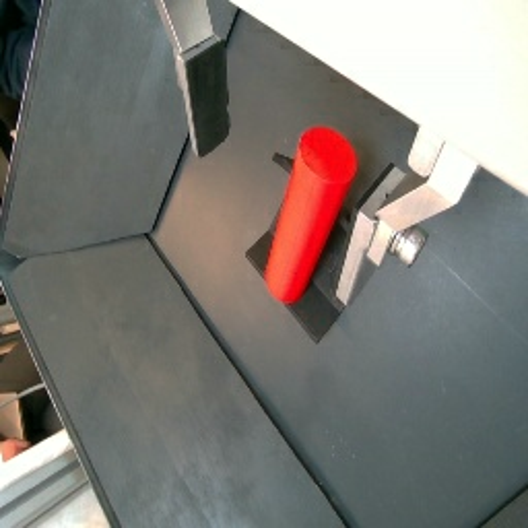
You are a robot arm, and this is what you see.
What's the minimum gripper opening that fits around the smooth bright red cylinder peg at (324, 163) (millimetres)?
About 46 millimetres.
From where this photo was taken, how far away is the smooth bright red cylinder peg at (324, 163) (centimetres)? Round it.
About 26 centimetres.
